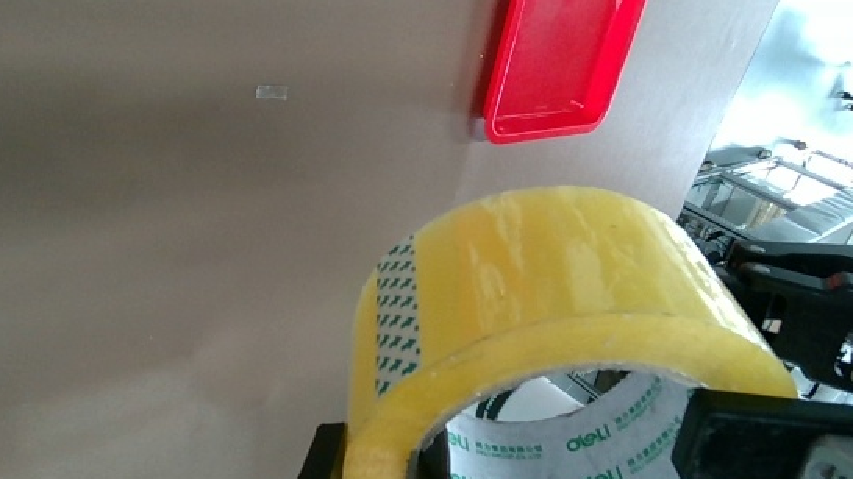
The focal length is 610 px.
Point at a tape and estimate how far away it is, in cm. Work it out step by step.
Position in the image: (528, 284)
Edges: (351, 379), (784, 372)
Span in the image = √((784 - 351)² + (379 - 372)²) = 433 px
Real span ≈ 9.7 cm
Distance = focal length · real span / span in the image = 610 · 9.7 / 433 = 13.7 cm
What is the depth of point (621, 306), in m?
0.118
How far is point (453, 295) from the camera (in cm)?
13.2
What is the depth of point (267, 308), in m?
0.697
